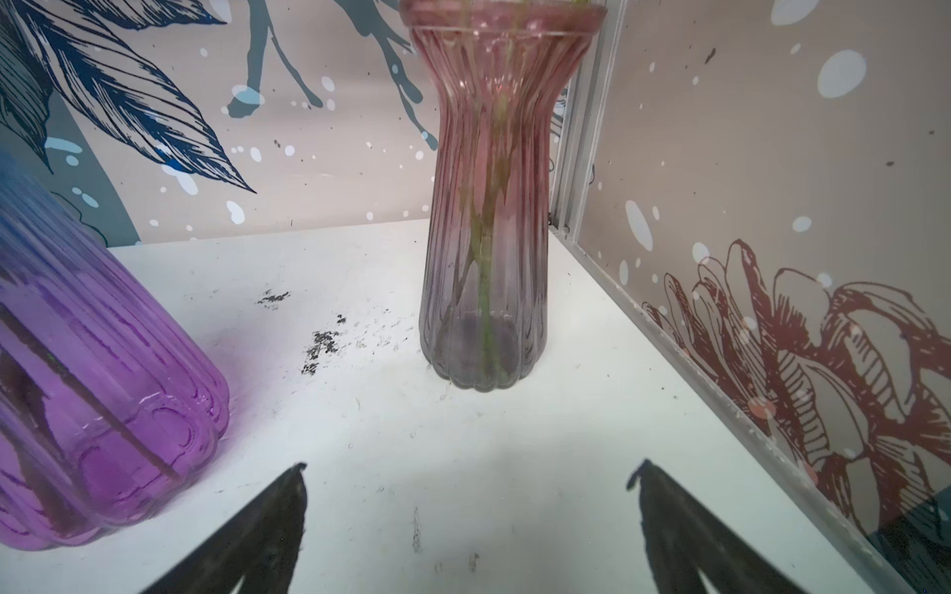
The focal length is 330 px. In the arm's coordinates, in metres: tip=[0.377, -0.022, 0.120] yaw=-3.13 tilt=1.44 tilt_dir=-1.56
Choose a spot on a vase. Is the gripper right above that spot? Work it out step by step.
Vase: at (500, 52)
Where the gripper would land: below the picture
Gap right in the picture ≈ 0.010 m
Gap up in the picture ≈ 0.119 m
Picture right, in the arm's axes = (cos(yaw), sin(yaw)) = (cos(-3.13), sin(-3.13)) = (-1.000, -0.012)
Picture up, in the arm's axes = (-sin(yaw), cos(yaw)) = (0.012, -1.000)
Move = gap right × picture right + gap up × picture up = 0.010 × (-1.000, -0.012) + 0.119 × (0.012, -1.000) = (-0.009, -0.119) m
New position = tip + move = (0.377, -0.022) + (-0.009, -0.119) = (0.368, -0.141) m
Length of the move = √((-0.009)² + (-0.119)²) = 0.119 m
Lined up (within 0.02 m)? 0.119 ≥ 0.02, so no
